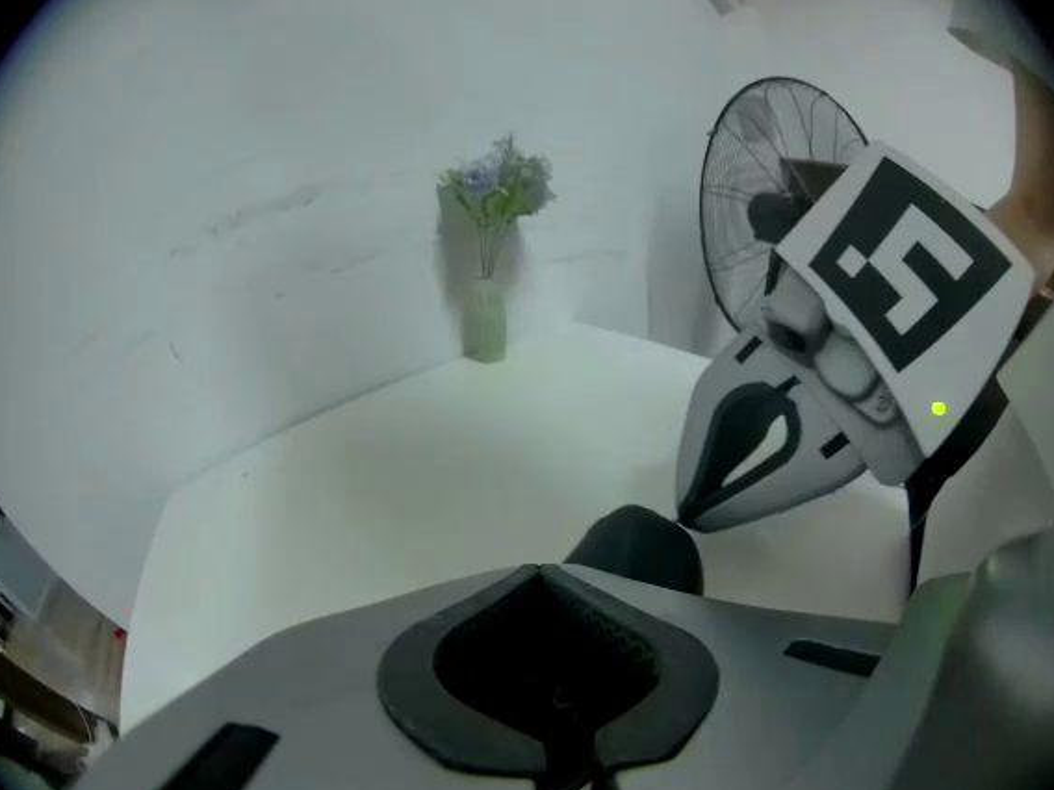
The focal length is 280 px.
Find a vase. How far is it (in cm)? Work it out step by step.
Pixel: (483, 316)
Opposite edges: (484, 279), (484, 362)
Size in pixels = 362 − 279 = 83 px
True size ≈ 12.3 cm
Distance = focal length × true size / size in pixels = 280 × 12.3 / 83 = 41.5 cm
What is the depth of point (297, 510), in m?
0.212
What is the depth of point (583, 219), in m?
0.485
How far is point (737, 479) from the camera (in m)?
0.127
